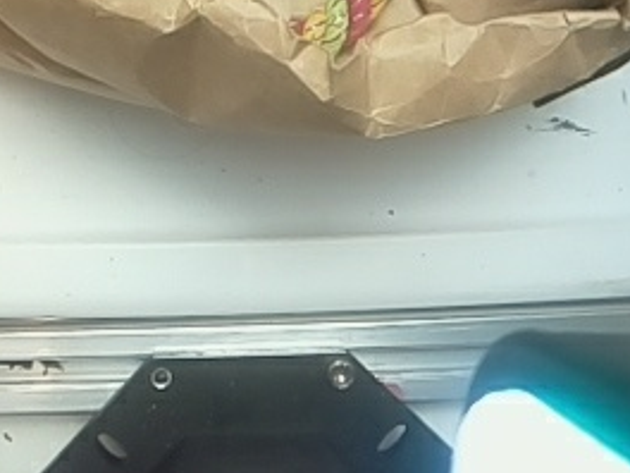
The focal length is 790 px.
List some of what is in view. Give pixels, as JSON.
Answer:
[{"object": "white lid", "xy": [208, 189]}]

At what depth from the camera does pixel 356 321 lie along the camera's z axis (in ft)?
0.958

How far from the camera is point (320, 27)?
0.270 metres

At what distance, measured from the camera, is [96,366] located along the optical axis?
0.904 feet

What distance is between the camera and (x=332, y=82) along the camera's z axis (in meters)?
0.191

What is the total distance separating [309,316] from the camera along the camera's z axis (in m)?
0.289
